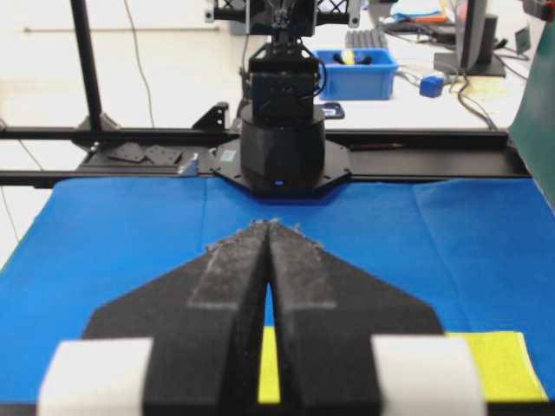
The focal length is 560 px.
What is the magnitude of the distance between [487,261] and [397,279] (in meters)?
0.56

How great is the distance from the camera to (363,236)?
659 millimetres

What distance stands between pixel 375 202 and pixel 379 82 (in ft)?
2.27

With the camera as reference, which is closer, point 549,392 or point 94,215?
point 549,392

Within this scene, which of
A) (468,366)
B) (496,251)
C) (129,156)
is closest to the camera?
(468,366)

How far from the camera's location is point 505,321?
85 mm

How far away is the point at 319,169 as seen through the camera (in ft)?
2.42

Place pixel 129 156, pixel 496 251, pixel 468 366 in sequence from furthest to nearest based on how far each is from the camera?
pixel 129 156
pixel 496 251
pixel 468 366

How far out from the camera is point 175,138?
34.34 inches

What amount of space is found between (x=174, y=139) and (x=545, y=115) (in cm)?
51.8

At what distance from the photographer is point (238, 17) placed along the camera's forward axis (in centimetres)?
63.5

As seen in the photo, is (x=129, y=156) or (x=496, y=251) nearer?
(x=496, y=251)

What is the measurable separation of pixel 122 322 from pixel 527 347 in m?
0.06

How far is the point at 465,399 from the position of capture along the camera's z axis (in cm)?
7.8

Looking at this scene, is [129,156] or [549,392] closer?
[549,392]

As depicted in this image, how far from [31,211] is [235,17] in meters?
0.39

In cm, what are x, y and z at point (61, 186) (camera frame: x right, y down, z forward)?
(-28.5, -4.0, 75.4)

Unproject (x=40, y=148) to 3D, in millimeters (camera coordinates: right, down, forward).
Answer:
(-381, -110, 918)

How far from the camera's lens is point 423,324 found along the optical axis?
8.3cm

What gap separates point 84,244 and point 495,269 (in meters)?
0.46

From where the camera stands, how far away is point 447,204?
0.72 meters

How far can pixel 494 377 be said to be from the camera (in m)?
0.08

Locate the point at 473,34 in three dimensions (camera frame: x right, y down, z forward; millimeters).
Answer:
(487, -444, 1373)
